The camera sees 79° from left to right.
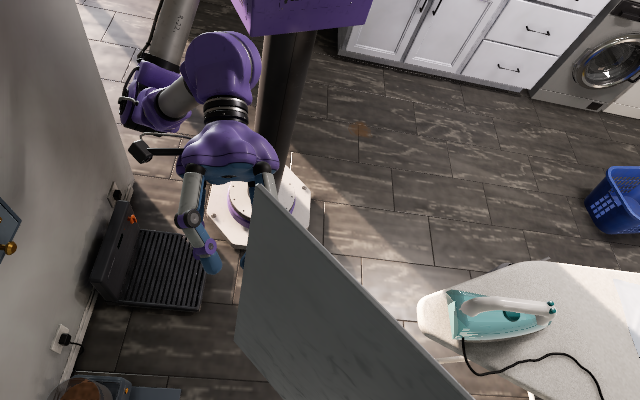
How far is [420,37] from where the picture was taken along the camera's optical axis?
8.246 feet

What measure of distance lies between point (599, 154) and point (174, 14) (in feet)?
10.136

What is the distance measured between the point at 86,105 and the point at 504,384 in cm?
207.1

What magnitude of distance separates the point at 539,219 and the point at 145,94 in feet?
7.737

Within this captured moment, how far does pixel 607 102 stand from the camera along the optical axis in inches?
116.97

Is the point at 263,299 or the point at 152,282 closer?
the point at 263,299

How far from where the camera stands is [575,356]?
969 mm

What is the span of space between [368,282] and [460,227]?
0.681 m

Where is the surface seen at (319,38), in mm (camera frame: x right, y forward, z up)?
(-4, 2808, 1168)

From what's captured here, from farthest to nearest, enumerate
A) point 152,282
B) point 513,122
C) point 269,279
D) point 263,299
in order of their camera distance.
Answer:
point 513,122 > point 152,282 > point 263,299 > point 269,279

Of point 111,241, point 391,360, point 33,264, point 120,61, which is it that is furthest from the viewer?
point 120,61

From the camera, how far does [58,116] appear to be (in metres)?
1.131

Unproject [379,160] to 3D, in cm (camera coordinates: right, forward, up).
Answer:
(35.8, 233.4, 23.8)

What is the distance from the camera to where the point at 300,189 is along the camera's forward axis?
2.049 metres

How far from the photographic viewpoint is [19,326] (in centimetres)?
108.4

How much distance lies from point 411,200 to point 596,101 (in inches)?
75.12

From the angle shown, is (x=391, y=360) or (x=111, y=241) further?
(x=111, y=241)

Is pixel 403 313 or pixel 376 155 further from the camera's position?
pixel 376 155

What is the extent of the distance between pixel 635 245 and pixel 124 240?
289.9 cm

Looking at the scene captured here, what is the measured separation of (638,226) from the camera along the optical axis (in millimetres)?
2300

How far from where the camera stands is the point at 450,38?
2525 millimetres

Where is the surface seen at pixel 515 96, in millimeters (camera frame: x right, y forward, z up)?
(1492, 2963, 790)

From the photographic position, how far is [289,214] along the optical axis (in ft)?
0.864
